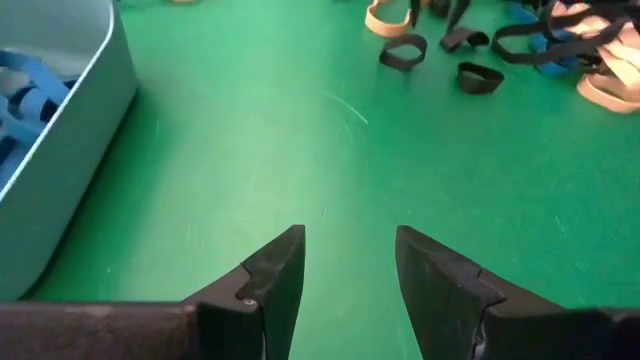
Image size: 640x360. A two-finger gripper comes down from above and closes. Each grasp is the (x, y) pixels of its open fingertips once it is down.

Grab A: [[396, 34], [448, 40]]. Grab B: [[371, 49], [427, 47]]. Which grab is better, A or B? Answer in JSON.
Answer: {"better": "B", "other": "misses"}

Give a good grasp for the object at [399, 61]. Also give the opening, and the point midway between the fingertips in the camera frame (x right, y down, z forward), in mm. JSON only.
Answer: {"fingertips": [[374, 49], [429, 57]], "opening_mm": 65, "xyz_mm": [91, -148, 369]}

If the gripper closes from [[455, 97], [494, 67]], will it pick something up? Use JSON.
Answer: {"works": true}

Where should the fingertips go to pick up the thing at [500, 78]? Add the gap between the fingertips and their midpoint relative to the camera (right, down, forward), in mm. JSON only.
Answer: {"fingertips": [[475, 106], [481, 61]], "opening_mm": 80, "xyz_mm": [173, -112, 358]}

